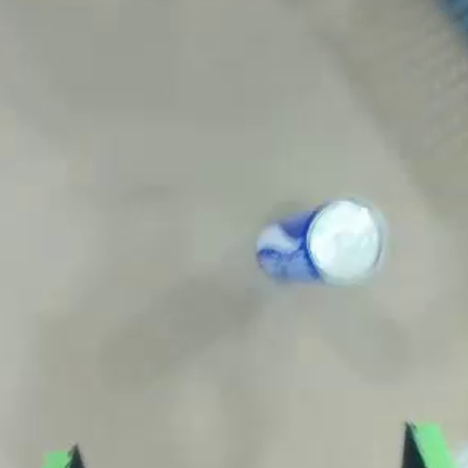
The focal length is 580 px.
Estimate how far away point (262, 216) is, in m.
0.466
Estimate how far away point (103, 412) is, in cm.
44.5
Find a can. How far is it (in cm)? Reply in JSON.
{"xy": [328, 245], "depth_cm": 34.4}
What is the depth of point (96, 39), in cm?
43.4
